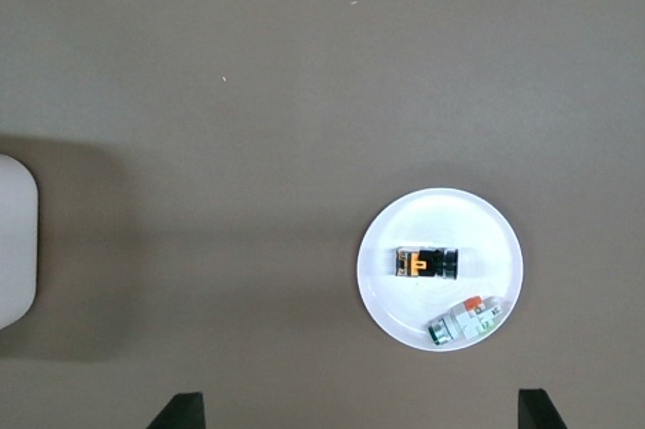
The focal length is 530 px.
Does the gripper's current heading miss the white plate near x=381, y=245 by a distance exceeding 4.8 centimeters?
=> No.
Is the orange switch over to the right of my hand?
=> Yes.
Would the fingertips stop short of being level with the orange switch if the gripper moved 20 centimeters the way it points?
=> Yes.
